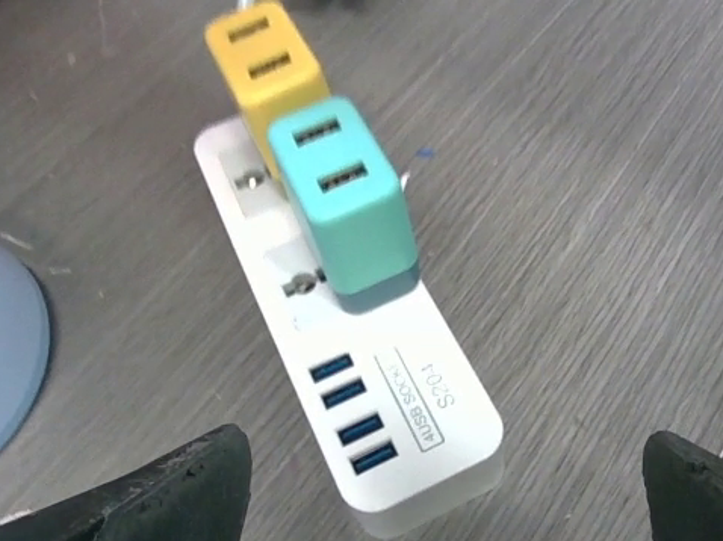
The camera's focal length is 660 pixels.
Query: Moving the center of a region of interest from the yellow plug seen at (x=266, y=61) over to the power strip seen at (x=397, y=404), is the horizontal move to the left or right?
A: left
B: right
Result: B
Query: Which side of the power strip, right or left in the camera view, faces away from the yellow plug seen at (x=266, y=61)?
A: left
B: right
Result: B
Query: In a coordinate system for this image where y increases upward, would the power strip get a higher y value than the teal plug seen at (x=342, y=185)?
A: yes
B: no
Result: B
